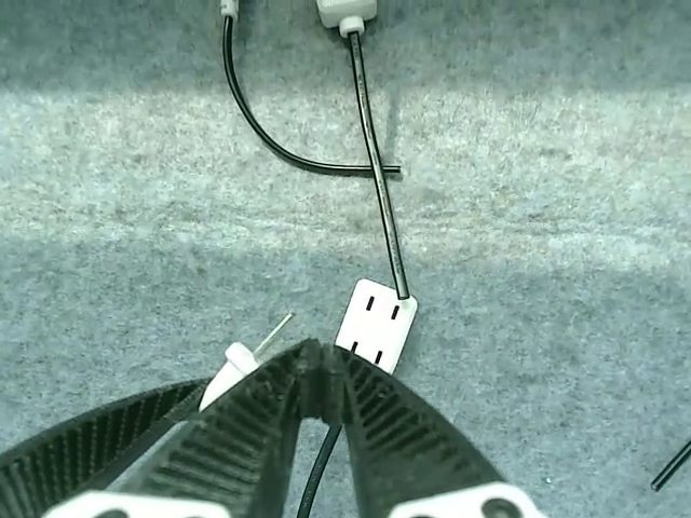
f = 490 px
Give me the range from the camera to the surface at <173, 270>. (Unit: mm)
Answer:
230 millimetres
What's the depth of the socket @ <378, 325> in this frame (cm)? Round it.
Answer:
22 centimetres
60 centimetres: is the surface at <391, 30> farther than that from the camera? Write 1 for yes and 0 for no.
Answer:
0
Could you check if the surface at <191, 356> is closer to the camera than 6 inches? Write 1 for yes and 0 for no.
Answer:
0
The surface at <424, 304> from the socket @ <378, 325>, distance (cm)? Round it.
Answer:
3 centimetres
